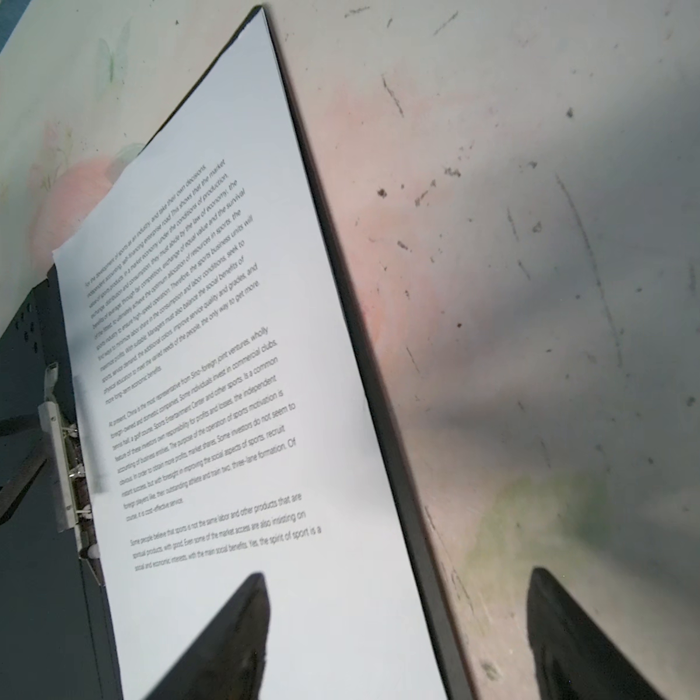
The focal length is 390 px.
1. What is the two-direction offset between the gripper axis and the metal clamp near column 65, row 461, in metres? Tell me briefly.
Move the gripper 0.204 meters left and 0.075 meters down.
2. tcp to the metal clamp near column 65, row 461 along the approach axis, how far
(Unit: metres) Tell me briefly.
Roughly 0.136 meters ahead of the tips.
